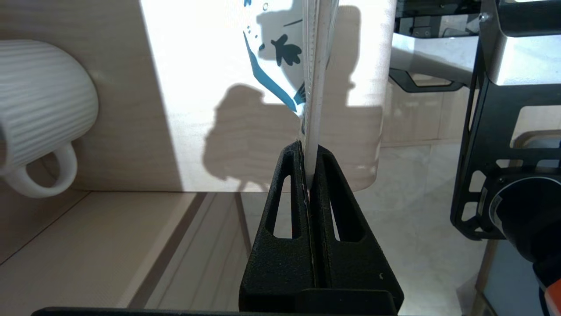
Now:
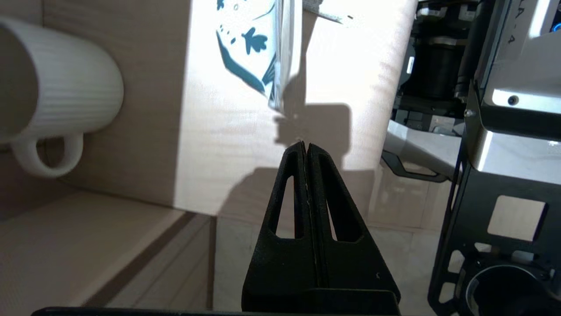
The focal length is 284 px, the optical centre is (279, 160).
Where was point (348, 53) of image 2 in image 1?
out of view
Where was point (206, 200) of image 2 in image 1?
[213, 179]
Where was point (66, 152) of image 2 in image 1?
[61, 165]
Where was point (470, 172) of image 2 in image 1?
[488, 88]
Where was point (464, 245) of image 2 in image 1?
[485, 164]
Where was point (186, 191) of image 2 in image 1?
[191, 174]
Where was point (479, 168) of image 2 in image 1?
[498, 82]
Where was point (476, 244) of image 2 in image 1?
[497, 161]
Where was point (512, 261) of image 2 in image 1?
[536, 172]
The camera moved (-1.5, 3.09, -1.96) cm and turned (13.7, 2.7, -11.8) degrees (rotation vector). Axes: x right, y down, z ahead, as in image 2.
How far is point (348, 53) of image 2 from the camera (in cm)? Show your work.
Same point in image 1: out of view, so can't triangulate
Depth by eye ≈ 26.0 cm
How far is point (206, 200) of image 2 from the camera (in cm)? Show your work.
Same point in image 1: (213, 179)
Lens distortion: small
Corrected for the turn = (213, 179) rotated by (-13.7, -2.7, 11.8) degrees = (186, 233)
Disparity in y = 233 − 200 = 33 px
Pixels from centre = 233 − 160 = 73 px
Depth = (focal length × move down − pixels from centre × move ahead) ÷ disparity = (284 × 3.09 − 73 × (-1.96)) ÷ 33 = (877.56 − (-143.08)) ÷ 33 = 1020.64 ÷ 33 = 30.9 cm
